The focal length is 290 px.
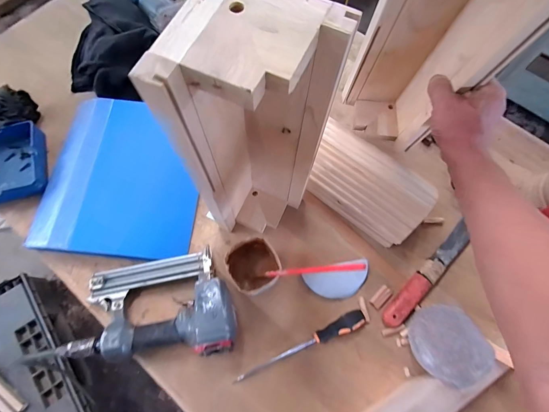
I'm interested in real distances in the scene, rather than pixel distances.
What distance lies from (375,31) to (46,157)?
0.62 m

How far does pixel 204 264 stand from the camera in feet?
1.58

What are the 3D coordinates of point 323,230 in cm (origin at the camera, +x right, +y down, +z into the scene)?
(9.2, 4.8, 54.9)

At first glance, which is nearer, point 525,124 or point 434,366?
point 434,366

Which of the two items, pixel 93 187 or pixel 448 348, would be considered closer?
pixel 448 348

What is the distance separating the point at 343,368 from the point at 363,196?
0.924ft

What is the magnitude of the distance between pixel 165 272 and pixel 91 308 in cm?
14.2

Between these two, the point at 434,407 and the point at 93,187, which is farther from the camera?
the point at 93,187

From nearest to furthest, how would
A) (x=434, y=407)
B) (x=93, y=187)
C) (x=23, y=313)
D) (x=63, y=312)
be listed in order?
(x=434, y=407), (x=93, y=187), (x=23, y=313), (x=63, y=312)

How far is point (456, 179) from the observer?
0.35 m

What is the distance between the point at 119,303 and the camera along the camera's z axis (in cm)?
46.0

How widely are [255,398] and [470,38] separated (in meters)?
0.56

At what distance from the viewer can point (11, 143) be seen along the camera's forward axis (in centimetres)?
57.0

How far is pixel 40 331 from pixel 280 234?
1050mm

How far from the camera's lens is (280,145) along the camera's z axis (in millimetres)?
376

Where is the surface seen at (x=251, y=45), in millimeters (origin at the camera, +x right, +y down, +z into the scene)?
(-16, -108, 200)

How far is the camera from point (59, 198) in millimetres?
520

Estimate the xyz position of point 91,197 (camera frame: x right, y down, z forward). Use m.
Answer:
(-0.328, -0.014, 0.519)

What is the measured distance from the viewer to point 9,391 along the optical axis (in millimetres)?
941

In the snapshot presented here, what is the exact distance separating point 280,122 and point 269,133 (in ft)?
0.11

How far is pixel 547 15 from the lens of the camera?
0.856 feet

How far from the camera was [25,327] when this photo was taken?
3.293 ft

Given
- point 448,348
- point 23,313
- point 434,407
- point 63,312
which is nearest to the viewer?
point 434,407
